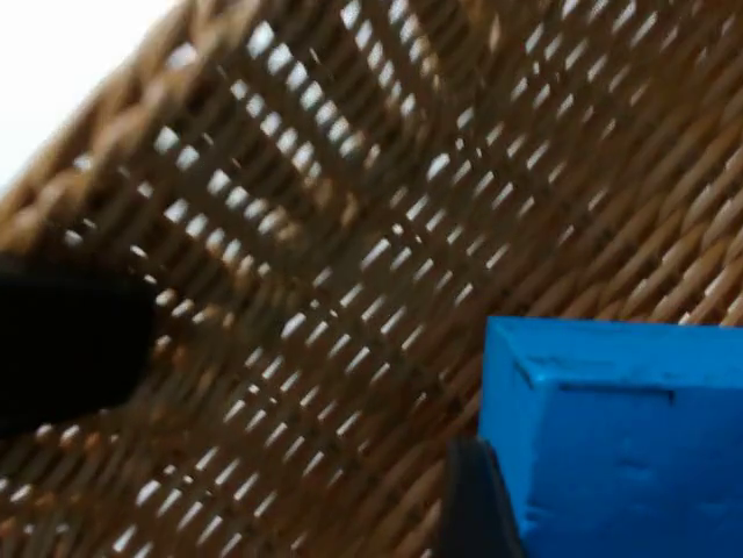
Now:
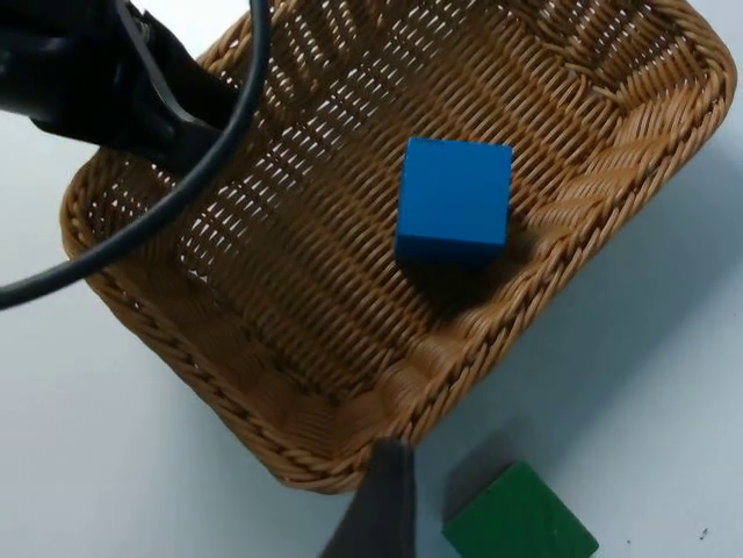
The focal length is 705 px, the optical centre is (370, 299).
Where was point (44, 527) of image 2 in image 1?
out of view
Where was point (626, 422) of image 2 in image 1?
out of view
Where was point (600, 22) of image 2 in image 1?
out of view
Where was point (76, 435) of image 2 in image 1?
out of view
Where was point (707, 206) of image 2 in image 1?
out of view
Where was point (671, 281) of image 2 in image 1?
out of view
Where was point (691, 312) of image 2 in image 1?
out of view
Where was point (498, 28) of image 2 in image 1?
out of view
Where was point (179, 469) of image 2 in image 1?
out of view
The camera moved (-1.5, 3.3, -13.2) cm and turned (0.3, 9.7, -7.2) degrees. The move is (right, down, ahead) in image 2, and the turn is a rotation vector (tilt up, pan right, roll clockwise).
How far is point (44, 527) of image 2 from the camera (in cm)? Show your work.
In image 1: out of view, so can't triangulate
Depth by eye ~ 37.9 cm
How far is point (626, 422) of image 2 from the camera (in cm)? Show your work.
In image 1: out of view, so can't triangulate
Depth by eye ~ 36.4 cm
